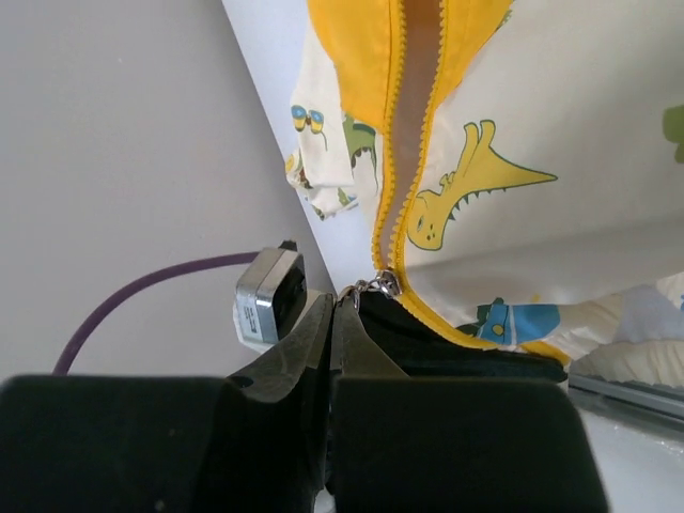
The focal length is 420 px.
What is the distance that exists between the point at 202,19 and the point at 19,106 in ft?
1.001

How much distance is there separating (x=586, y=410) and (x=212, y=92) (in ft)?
2.223

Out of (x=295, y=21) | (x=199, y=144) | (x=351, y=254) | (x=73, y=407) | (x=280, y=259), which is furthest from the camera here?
(x=199, y=144)

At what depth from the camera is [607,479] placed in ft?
0.980

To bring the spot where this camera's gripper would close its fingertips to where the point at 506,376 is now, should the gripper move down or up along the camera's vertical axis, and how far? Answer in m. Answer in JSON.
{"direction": "down", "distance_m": 0.048}

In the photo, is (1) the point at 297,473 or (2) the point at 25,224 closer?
(1) the point at 297,473

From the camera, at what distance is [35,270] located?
1.918ft

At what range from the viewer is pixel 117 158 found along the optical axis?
0.634 m

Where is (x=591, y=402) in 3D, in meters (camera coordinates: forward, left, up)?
(0.292, -0.169, -0.105)

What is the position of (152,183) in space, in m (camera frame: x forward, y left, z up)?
(0.651, 0.311, 0.110)

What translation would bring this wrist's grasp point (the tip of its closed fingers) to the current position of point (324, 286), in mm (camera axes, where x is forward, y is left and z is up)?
(587, 42, -39)

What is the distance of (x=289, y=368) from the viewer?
84 mm

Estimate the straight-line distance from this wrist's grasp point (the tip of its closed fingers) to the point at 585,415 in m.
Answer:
0.245

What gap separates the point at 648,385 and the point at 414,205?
0.702 feet

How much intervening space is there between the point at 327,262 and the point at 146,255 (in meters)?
0.278

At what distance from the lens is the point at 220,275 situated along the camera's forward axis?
0.680 m

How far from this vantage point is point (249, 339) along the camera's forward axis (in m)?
0.240

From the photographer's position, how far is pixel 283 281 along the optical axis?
0.229 m

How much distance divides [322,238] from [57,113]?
43.0 centimetres

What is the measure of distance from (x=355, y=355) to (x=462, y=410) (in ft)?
0.197

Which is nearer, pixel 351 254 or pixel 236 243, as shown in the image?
pixel 351 254

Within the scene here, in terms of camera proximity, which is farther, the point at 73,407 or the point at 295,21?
the point at 295,21

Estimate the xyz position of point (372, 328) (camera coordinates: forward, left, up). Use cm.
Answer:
(24.5, -1.2, -4.4)

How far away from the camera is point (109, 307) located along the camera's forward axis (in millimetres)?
618

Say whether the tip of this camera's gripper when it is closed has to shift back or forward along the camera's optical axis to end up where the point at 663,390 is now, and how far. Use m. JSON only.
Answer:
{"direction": "forward", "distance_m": 0.099}

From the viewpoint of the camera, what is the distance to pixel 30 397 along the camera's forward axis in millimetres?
33

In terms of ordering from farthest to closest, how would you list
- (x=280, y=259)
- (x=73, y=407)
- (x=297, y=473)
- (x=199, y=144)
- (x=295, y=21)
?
(x=199, y=144), (x=295, y=21), (x=280, y=259), (x=297, y=473), (x=73, y=407)
